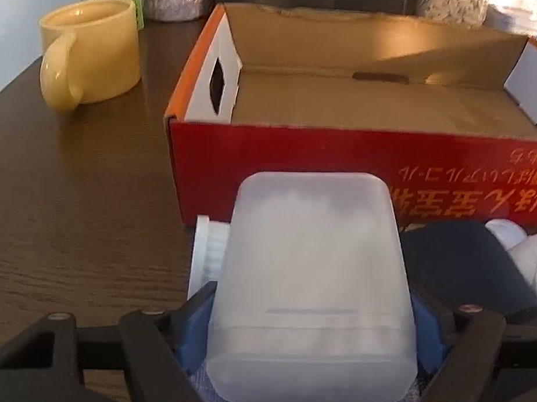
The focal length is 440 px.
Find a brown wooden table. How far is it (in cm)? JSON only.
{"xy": [25, 202], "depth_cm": 24.5}
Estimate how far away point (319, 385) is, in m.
0.104
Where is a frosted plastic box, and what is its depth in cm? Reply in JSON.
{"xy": [310, 294], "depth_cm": 11.7}
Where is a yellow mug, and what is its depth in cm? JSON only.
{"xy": [89, 54], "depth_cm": 32.5}
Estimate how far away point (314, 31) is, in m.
0.398
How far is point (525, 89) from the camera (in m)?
0.415
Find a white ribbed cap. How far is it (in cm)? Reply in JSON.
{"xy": [208, 254], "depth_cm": 16.9}
